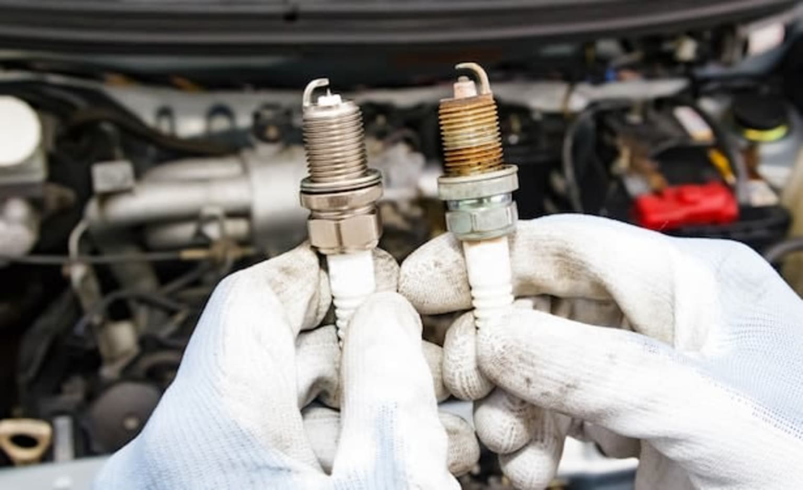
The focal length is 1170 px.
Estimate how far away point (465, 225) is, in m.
0.272
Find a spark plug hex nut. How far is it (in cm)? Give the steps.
Position in the image: (341, 198)
Edge pixels: (301, 203), (381, 194)
Size in pixels = sqrt((381 - 301)^2 + (203 - 194)^2) = 81 px
Physical size: about 1.8 cm
Depth = focal length * physical size / size in pixels = 1170 * 1.8 / 81 = 26.0 cm
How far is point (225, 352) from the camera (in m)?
0.263
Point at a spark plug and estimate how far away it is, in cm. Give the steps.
Position in the image: (340, 198)
Edge pixels: (323, 78), (342, 341)
Size in pixels = sqrt((342 - 323)^2 + (341 - 78)^2) = 264 px
Physical size: about 6.1 cm
Depth = focal length * physical size / size in pixels = 1170 * 6.1 / 264 = 27.0 cm
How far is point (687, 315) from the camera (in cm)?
28.0
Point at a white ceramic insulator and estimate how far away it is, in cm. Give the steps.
Position in the image: (350, 284)
Edge pixels: (341, 342), (356, 252)
Size in pixels = sqrt((356 - 341)^2 + (342 - 252)^2) = 91 px
Physical size: about 2.2 cm
Depth = focal length * physical size / size in pixels = 1170 * 2.2 / 91 = 28.3 cm
